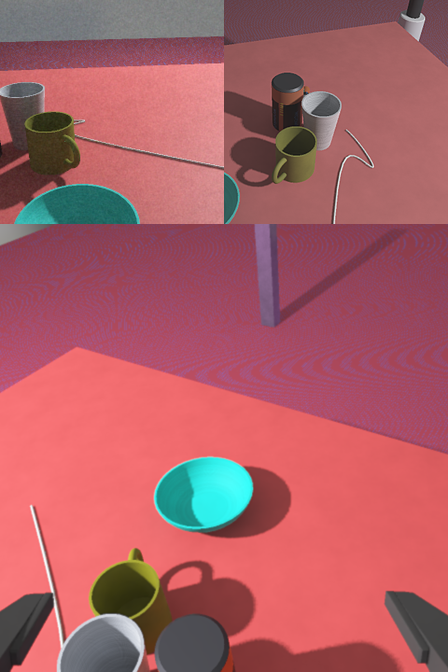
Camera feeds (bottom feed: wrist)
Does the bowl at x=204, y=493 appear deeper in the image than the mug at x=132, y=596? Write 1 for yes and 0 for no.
1

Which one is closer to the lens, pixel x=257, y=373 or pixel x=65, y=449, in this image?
Closer: pixel x=65, y=449

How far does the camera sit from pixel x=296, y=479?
About 721mm.

